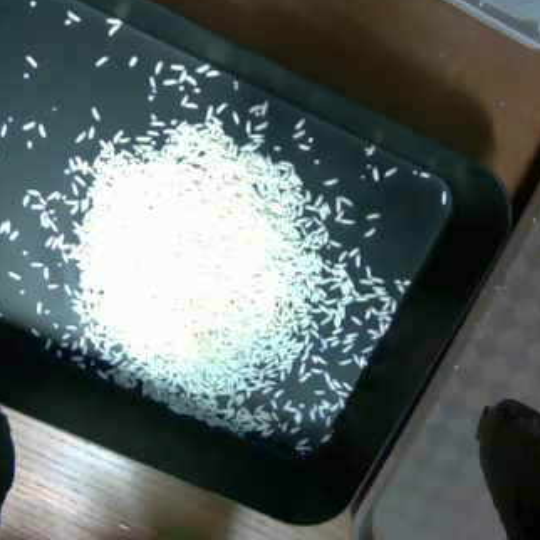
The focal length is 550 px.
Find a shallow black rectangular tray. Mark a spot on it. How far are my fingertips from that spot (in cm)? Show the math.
Where the fingertips would meet: at (237, 432), depth ≈ 9.5 cm
Shallow black rectangular tray: at (295, 488), depth ≈ 27.7 cm
Forward = object depth − fingertip depth = 27.7 − 9.5 = 18.2 cm
Right of the fingertips ≈ 2.8 cm
Down from the fingertips ≈ 9.4 cm
Straight-line distance = √(forward² + right² + down²) = √(18.2² + 2.8² + 9.4²) = 20.7 cm
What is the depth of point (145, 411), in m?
0.282
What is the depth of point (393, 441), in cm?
28.8
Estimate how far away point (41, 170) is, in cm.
26.0
